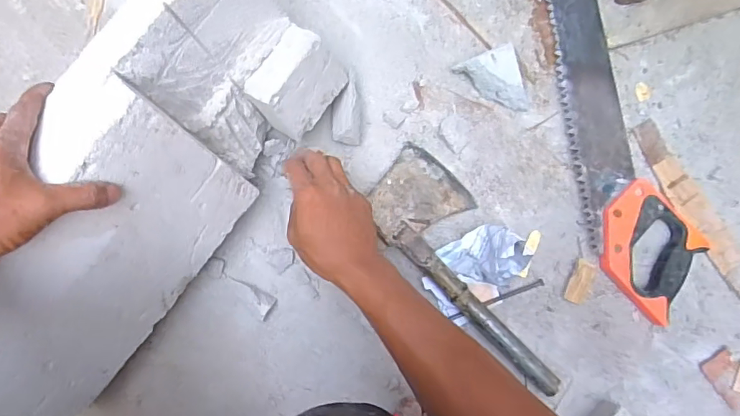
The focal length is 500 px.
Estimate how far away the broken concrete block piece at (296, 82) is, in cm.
55.3
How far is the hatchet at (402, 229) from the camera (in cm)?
60.2
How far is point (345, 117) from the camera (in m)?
0.583
